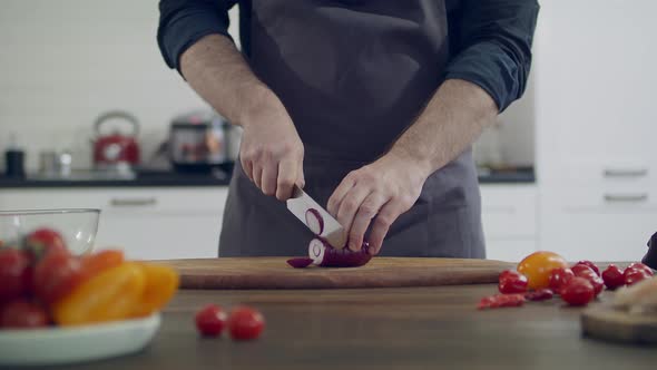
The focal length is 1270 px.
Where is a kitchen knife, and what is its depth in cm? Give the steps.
Position in the image: (316, 217)
Endpoints: (292, 195), (345, 244)
Span in pixels = √((345 − 292)² + (244 − 195)²) = 72 px
True span ≈ 11.1 cm
Distance = focal length × true span ÷ span in pixels = 1270 × 11.1 ÷ 72 = 195.8 cm
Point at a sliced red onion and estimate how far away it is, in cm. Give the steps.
Position in the image: (337, 255)
Endpoints: (309, 252), (371, 259)
Span in pixels = √((371 − 309)² + (259 − 252)²) = 62 px
True span ≈ 9.5 cm
Distance = focal length × true span ÷ span in pixels = 1270 × 9.5 ÷ 62 = 194.6 cm
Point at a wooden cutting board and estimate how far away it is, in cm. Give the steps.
Position in the image: (331, 278)
Endpoints: (180, 274), (511, 264)
Span in pixels = √((511 − 180)² + (274 − 264)²) = 331 px
True span ≈ 48.3 cm
Distance = focal length × true span ÷ span in pixels = 1270 × 48.3 ÷ 331 = 185.3 cm
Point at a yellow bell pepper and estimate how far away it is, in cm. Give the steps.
Position in the image: (103, 297)
Endpoints: (55, 319), (145, 276)
Span in pixels = √((145 − 55)² + (319 − 276)²) = 100 px
True span ≈ 9.8 cm
Distance = focal length × true span ÷ span in pixels = 1270 × 9.8 ÷ 100 = 124.5 cm
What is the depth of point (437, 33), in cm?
230.3
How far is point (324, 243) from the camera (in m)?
1.927
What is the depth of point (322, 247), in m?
1.922
